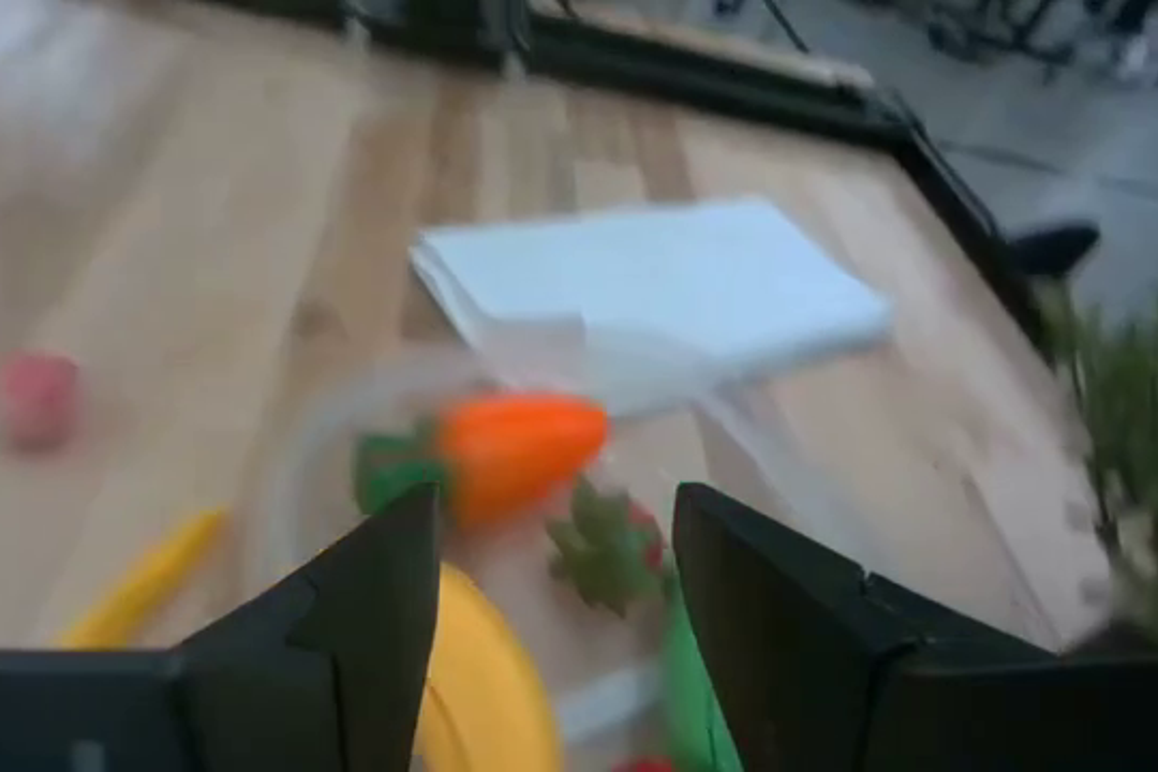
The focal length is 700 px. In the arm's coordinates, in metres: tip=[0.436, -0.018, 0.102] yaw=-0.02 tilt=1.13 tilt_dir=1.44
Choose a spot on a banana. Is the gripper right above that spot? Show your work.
Banana: pixel (481, 687)
Where the gripper would land: (458, 691)
Error right in the image ≈ 0.006 m
Error up in the image ≈ 0.001 m
Image right, in the arm's axes = (cos(yaw), sin(yaw)) = (cos(-0.02), sin(-0.02)) = (1.000, -0.020)
Image up, in the arm's axes = (-sin(yaw), cos(yaw)) = (0.020, 1.000)
Move = error right × image right + error up × image up = 0.006 × (1.000, -0.020) + 0.001 × (0.020, 1.000) = (0.006, 0.001) m
New position = tip + move = (0.436, -0.018) + (0.006, 0.001) = (0.442, -0.017) m
Length of the move = √(0.006² + 0.001²) = 0.006 m
Lined up (within 0.02 m)? 0.006 < 0.02, so yes
